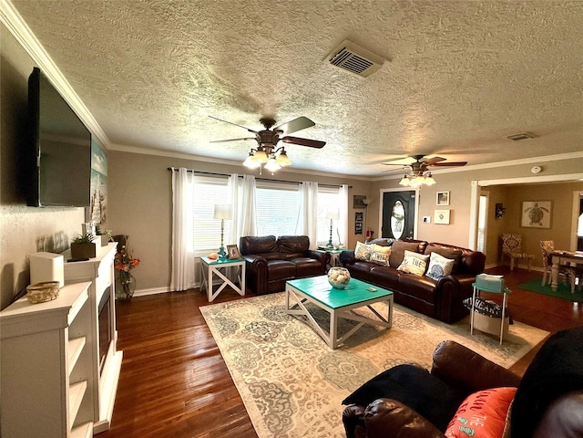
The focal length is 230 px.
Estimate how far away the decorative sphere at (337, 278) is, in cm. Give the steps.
Opposite edges: (327, 278), (350, 278)
Actual size: about 30.2 cm
Size in the image = 350 - 327 = 23 px
Distance from the camera = focal length * actual size / size in the image = 230 * 30.2 / 23 = 302.0 cm
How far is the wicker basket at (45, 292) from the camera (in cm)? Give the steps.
Opposite edges: (26, 294), (59, 290)
Actual size: about 16.1 cm
Size in the image = sqrt((59 - 26)^2 + (294 - 290)^2) = 33 px
Distance from the camera = focal length * actual size / size in the image = 230 * 16.1 / 33 = 112.2 cm
